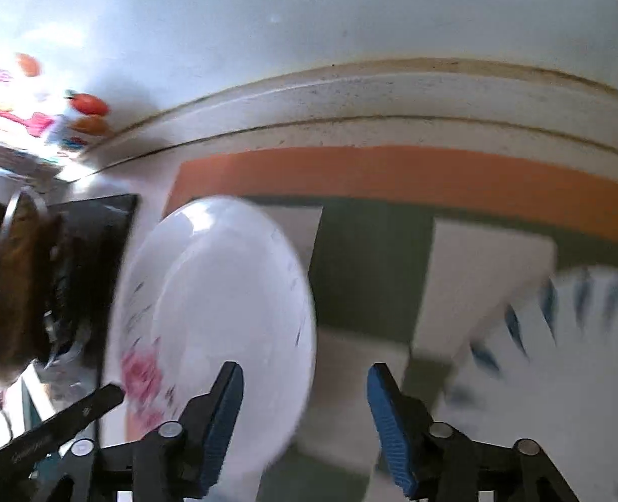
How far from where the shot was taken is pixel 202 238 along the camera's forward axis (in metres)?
0.23

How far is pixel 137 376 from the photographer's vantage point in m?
0.22

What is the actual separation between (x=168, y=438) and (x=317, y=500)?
0.14 m

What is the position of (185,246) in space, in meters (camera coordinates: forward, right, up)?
(0.234, -0.098, 0.005)

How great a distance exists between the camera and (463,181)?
0.16m

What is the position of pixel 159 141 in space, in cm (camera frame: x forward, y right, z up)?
(30.5, -16.7, 12.7)

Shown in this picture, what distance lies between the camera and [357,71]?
0.557ft

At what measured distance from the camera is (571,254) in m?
0.12

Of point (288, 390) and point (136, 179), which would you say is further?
point (136, 179)

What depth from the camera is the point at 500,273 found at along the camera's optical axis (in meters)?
0.14

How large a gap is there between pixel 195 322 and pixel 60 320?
24.0 centimetres

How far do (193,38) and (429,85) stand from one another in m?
0.15

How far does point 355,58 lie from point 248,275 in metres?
0.16

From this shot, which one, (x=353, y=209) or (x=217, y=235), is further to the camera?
(x=217, y=235)

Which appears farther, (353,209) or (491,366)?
(353,209)

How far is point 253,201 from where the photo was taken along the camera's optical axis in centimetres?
22.3

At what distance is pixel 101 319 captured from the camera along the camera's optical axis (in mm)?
295
